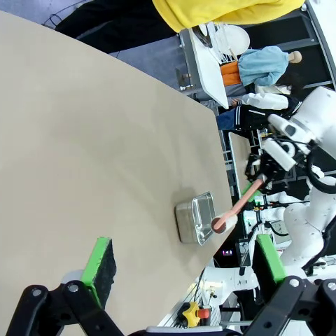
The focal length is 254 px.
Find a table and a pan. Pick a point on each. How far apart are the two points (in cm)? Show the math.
Table: at (63, 154), depth ~ 35.2 cm
Pan: at (195, 217), depth ~ 63.5 cm
Difference across the image ~ 25.5 cm
Depth difference = 63.5 - 35.2 = 28.3 cm
Straight-line distance = sqrt(difference across the image**2 + depth difference**2) = sqrt(25.5**2 + 28.3**2) = 38.1 cm
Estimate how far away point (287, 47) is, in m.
4.010
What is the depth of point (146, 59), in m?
2.665
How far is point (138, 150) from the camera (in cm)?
55.0
